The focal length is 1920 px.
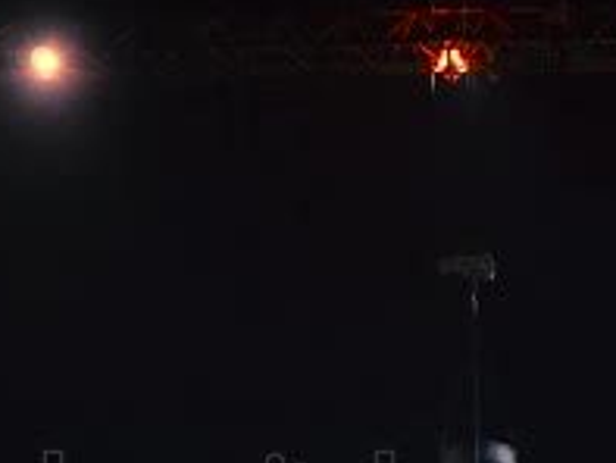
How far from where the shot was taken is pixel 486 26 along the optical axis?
1818 inches

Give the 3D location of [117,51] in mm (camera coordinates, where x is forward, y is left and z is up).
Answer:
(48509, 4799, 4517)

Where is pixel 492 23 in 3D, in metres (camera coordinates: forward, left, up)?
(45.99, -4.40, 4.95)

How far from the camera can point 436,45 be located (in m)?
46.6

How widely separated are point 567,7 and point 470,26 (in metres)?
2.40

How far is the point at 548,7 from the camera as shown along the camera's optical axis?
4556cm

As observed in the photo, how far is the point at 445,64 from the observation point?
154 ft

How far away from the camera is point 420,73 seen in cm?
4745

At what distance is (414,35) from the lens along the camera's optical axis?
46.7m

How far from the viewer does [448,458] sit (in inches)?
1610

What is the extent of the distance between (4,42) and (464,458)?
16710mm

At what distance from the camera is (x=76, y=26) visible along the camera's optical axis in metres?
48.2

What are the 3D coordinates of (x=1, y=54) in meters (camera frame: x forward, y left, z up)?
(48.85, 7.76, 4.47)

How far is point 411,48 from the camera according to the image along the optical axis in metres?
46.7
